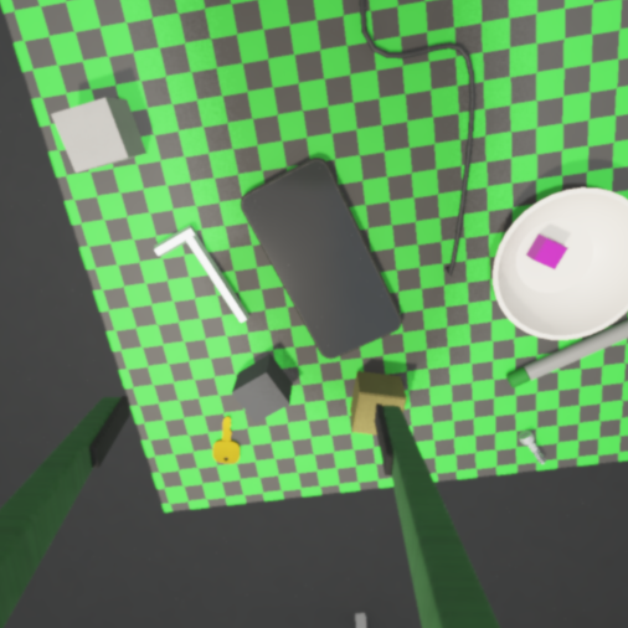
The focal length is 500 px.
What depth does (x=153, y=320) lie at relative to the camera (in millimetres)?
390

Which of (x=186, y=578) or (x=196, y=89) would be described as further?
(x=186, y=578)

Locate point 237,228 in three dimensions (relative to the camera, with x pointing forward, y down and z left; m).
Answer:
(0.362, -0.061, 0.055)

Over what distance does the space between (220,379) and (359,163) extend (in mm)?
200

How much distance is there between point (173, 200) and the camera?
356 millimetres

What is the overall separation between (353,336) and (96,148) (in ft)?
0.709

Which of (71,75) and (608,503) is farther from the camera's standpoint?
(608,503)

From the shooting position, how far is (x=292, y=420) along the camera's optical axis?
1.379 ft

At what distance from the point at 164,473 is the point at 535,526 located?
1547mm

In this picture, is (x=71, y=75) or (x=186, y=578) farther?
(x=186, y=578)

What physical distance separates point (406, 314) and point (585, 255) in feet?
0.439

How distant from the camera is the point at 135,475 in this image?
1578 millimetres

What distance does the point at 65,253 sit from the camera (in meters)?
1.319

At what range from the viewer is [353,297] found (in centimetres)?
37.1

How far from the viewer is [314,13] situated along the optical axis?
311 mm

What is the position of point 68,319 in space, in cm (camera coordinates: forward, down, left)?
(138.8, 1.5, 67.4)

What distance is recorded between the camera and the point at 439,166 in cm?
34.4
